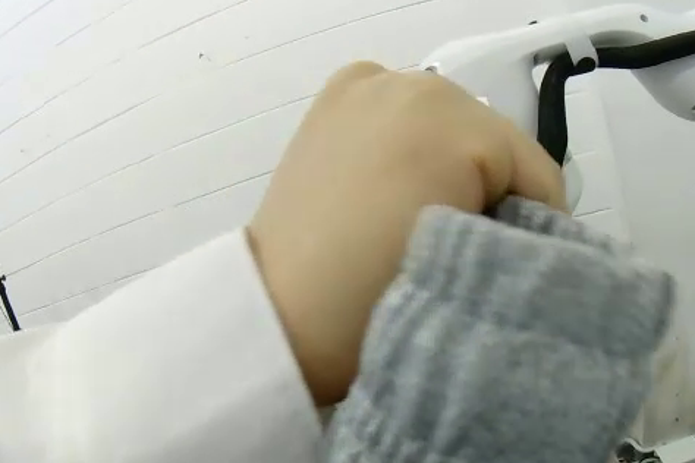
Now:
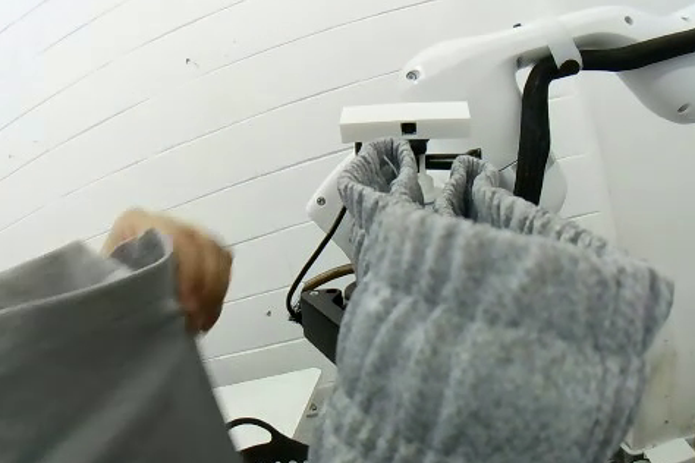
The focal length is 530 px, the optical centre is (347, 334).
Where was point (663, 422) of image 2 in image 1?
[673, 420]
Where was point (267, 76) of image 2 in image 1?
[281, 72]
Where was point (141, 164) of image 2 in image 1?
[154, 159]
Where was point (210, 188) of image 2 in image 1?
[223, 182]
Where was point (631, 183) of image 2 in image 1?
[643, 181]
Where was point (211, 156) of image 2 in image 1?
[225, 150]
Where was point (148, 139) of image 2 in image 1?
[162, 134]
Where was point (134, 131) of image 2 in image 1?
[147, 125]
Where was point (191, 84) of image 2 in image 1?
[204, 79]
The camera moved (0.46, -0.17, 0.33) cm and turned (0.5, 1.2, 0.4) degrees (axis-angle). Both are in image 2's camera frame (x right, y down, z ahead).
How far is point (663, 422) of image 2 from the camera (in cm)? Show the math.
In image 1: (673, 420)
Lens distortion: too large to triangulate
Depth ~ 174.6 cm
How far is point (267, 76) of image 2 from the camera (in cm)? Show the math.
In image 1: (281, 72)
Lens distortion: too large to triangulate
Depth ~ 157.6 cm
